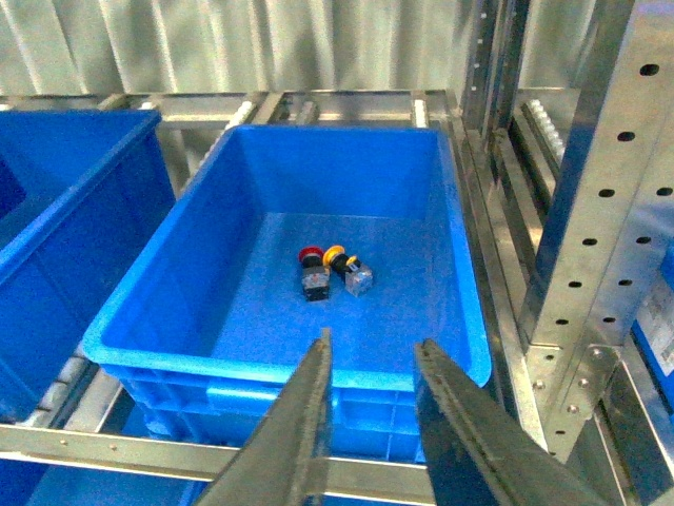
Looking at this photo, what's the depth of the spot at pixel (495, 432) in m? about 0.068 m
Checking: how far is the spot at pixel (543, 93) from my camera right now in m? about 1.117 m
Depth to the spot at pixel (629, 322), please. In m, please. about 0.427 m
Compute the depth of the spot at pixel (236, 197) in camera coordinates. In m, please. about 0.666 m
Does the camera see the spot at pixel (331, 219) from a shorter distance than the spot at pixel (478, 270)? True or false? false
Depth reading at the spot at pixel (374, 346) in m? about 0.533 m
Distance between the spot at pixel (495, 432) and the spot at pixel (331, 219) please
In m, please. about 0.693 m
